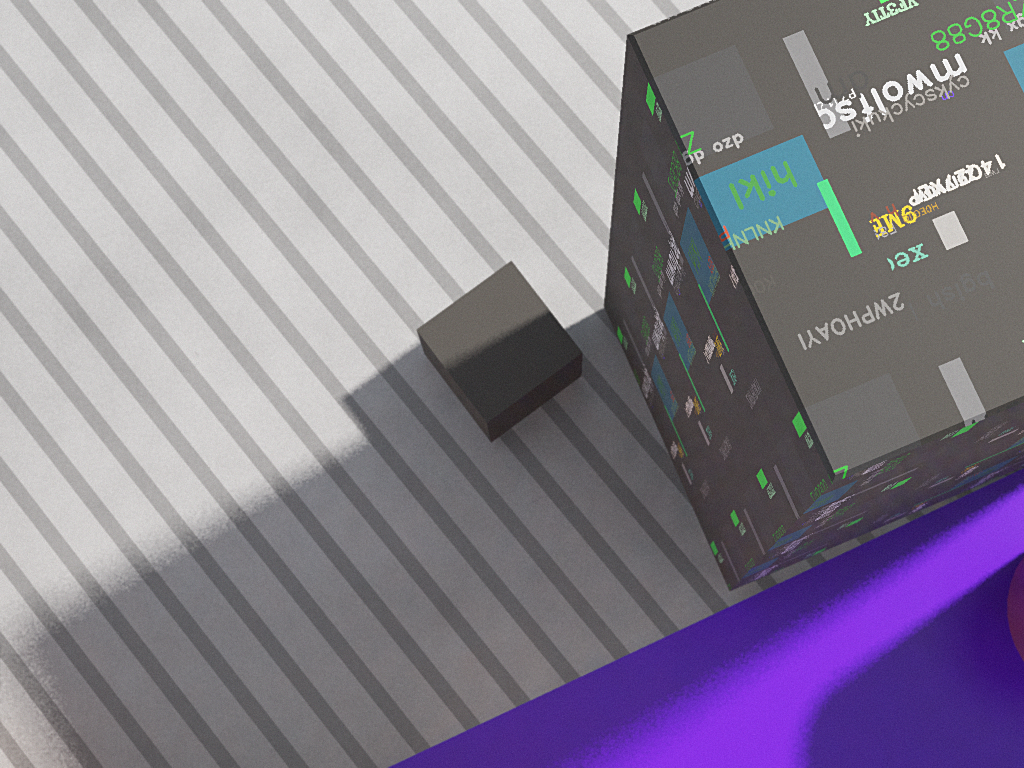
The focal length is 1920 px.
Does the gap between the lens and the cube at (x=501, y=351) exceed 97 cm?
Answer: No.
Is the surface at (x=799, y=254) set back farther from the camera than the surface at (x=308, y=587)?
Answer: No.
From where the camera sits, does the surface at (x=894, y=180) lie nearer than the surface at (x=42, y=42)?
Answer: Yes.
In this image, is the surface at (x=679, y=1) over 30 cm away from the camera?
Answer: Yes.
Judge whether the surface at (x=85, y=505) lies more than 58 cm away from the camera.
Answer: No.
Estimate depth: the surface at (x=228, y=437). Give it in centimetres.
Answer: 44.8
Estimate, in the real 3D scene, the distance from the surface at (x=228, y=437) to the cube at (x=501, y=351). Give it in centimetres.
Answer: 7.1
